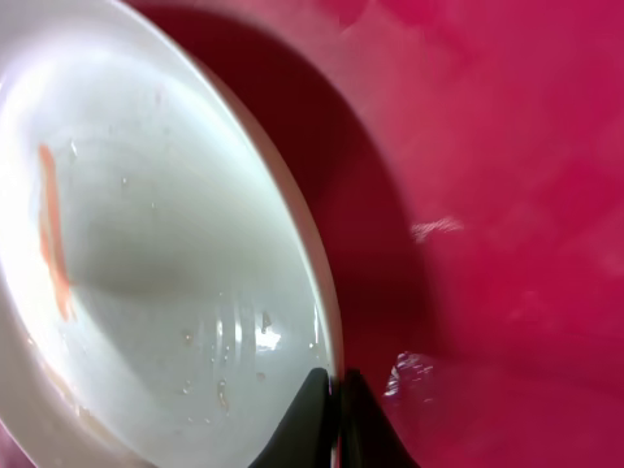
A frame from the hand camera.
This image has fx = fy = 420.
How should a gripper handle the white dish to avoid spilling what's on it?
Grip it gently but firmly by the rim and keep it level.
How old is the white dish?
The photo can't show how old the dish is.
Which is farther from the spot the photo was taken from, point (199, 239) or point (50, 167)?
point (50, 167)
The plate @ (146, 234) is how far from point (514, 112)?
105 mm
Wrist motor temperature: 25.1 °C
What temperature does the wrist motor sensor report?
25.1 °C
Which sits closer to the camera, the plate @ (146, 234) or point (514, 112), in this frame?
point (514, 112)
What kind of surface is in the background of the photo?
A shiny red surface
